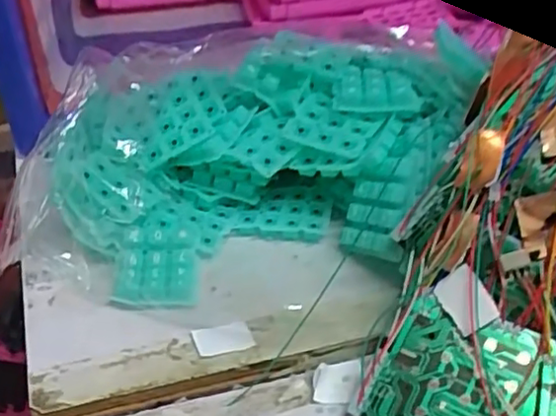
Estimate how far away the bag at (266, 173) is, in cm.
40.6
